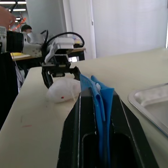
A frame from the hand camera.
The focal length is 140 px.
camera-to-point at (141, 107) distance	0.243m.
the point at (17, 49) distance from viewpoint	0.347m.
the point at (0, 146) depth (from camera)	0.207m.
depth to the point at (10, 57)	0.841m.
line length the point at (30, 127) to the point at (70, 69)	0.161m.
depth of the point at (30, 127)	0.246m.
